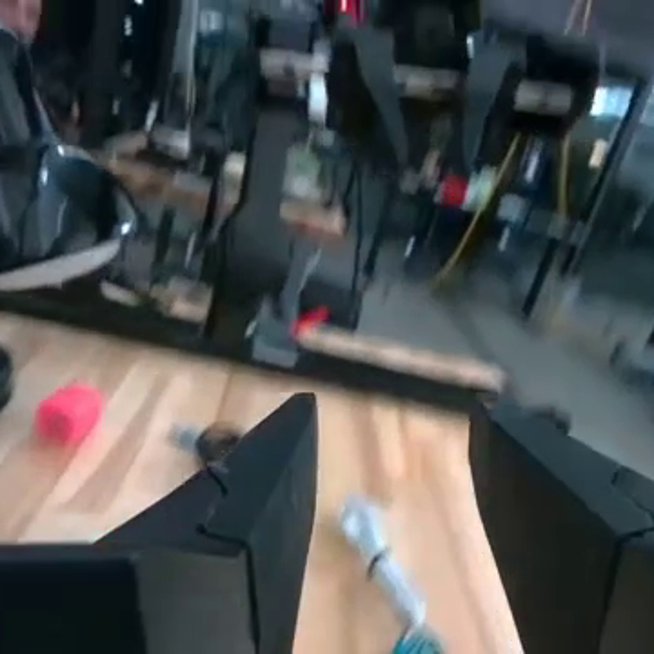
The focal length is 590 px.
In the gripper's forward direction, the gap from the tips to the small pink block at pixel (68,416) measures 0.30 m.
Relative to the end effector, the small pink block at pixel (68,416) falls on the left.
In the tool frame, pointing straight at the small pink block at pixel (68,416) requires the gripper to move down.
